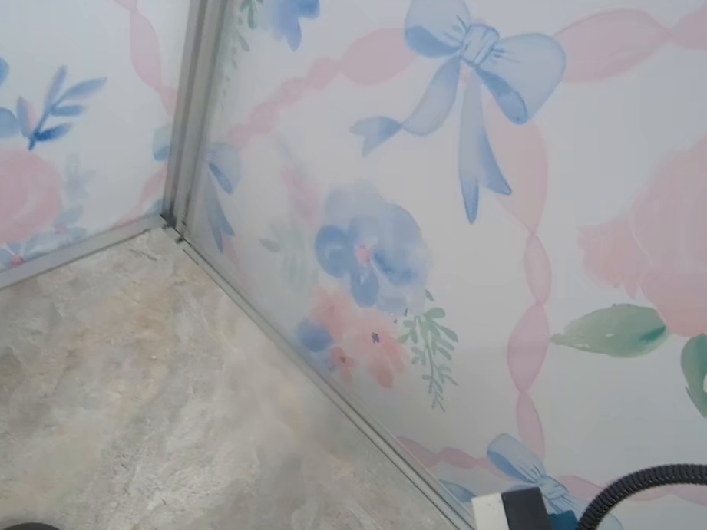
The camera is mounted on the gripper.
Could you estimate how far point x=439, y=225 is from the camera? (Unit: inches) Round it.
20 inches.

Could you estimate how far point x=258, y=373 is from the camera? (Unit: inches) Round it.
23 inches.

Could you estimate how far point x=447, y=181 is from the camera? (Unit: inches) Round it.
20 inches.

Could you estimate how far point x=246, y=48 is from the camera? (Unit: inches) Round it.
23 inches.

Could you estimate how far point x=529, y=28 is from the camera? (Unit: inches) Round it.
16 inches.

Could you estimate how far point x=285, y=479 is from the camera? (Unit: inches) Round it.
20 inches.

